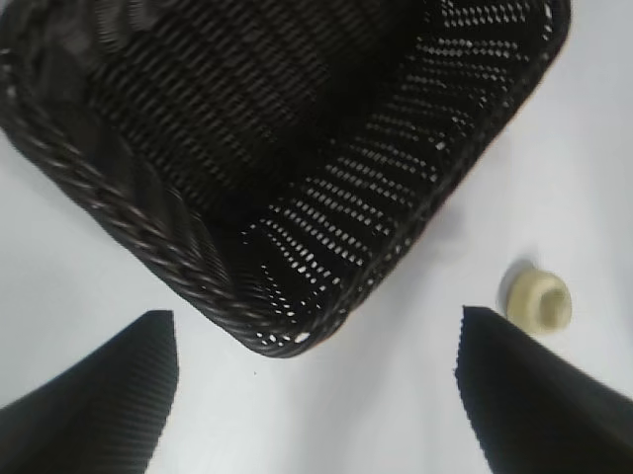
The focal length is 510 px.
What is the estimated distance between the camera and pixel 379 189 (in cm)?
33.0

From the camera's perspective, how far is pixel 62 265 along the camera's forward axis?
29.5 centimetres

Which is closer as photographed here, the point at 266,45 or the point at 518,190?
the point at 266,45

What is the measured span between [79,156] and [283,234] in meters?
0.163

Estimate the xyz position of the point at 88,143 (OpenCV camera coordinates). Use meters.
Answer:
(-0.100, -0.035, 0.219)

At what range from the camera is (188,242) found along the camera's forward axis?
0.813 feet

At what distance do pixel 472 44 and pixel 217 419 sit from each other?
0.345m

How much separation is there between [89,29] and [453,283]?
0.396 metres

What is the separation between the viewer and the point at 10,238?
280mm

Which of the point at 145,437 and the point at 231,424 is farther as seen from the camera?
the point at 231,424

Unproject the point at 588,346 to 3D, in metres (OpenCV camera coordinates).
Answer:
(0.358, 0.164, 0.691)

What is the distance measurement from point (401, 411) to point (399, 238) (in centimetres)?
27.6

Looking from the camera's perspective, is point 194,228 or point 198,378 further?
point 198,378

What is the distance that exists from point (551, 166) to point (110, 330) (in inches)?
19.51

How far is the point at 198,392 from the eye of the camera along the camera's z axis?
367 mm

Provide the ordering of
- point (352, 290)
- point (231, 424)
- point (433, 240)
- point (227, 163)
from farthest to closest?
point (433, 240) > point (231, 424) > point (227, 163) > point (352, 290)

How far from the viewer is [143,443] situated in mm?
100

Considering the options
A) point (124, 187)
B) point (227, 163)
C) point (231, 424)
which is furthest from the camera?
point (231, 424)

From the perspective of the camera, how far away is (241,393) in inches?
15.50

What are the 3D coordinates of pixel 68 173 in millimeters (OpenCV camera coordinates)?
(-96, -19, 194)

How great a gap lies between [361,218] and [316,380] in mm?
188

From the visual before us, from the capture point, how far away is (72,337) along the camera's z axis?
304 millimetres

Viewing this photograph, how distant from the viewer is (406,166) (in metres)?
0.333
